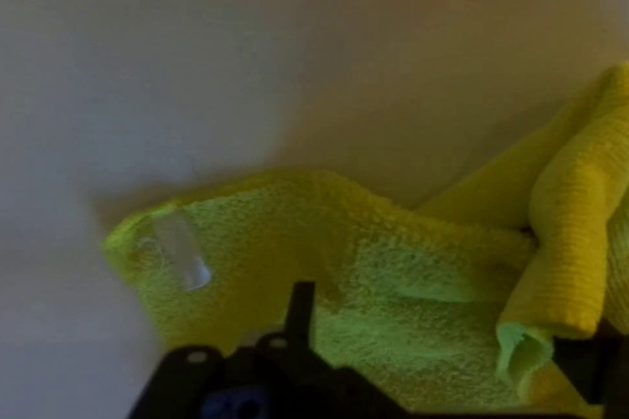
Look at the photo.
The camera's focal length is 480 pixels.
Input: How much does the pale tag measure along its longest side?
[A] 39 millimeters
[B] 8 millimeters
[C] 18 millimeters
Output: [A]
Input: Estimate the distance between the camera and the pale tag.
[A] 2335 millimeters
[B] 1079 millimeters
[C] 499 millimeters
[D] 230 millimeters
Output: [D]
